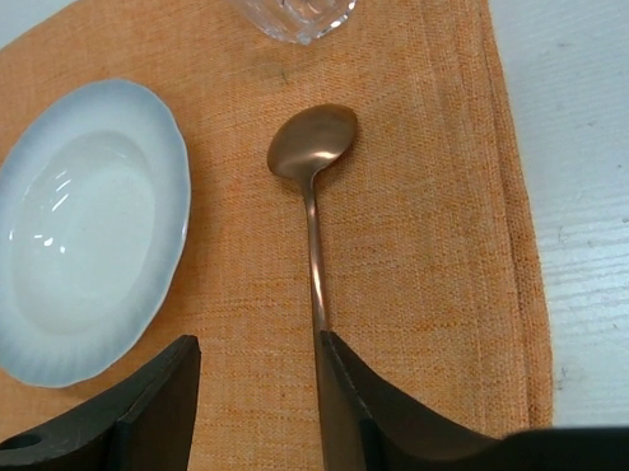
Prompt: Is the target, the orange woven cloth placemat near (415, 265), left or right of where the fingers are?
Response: right

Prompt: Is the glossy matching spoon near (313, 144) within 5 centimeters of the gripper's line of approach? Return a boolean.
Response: true

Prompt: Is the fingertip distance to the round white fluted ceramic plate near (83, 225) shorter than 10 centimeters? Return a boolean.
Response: false

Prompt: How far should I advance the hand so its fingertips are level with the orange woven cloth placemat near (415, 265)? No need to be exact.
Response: 6 centimeters

